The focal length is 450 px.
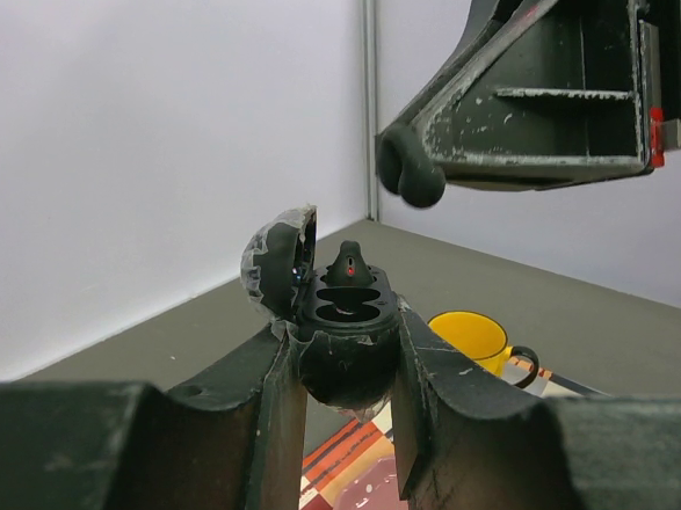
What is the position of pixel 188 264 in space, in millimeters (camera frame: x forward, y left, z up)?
(781, 261, -17)

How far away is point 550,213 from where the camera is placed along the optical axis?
81.1cm

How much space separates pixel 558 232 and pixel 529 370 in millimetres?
365

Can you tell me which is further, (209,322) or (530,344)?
(209,322)

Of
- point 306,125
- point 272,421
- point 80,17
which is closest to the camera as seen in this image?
point 272,421

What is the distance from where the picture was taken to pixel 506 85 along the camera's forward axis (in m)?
0.137

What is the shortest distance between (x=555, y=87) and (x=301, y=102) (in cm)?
77.3

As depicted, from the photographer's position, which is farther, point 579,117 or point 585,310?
point 585,310

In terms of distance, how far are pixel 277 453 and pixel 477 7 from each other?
18.0 cm

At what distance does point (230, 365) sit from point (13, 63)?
0.628 meters

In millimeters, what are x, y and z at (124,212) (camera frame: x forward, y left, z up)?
(678, 323, 63)

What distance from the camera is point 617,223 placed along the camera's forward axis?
29.04 inches

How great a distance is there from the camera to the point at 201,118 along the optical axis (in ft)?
2.384

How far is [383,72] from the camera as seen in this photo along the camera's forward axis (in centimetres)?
95.0

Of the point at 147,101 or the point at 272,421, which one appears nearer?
the point at 272,421

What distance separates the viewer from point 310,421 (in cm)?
50.6

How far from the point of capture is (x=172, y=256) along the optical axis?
0.755m

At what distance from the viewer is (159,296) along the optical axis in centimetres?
75.5

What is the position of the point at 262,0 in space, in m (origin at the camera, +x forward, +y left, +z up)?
(0.748, 0.130, 0.426)

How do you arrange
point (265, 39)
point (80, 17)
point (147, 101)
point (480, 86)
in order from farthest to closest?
point (265, 39), point (147, 101), point (80, 17), point (480, 86)

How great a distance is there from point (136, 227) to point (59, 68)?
0.236 m

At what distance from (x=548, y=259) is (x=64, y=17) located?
0.841m

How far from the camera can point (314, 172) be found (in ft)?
3.089
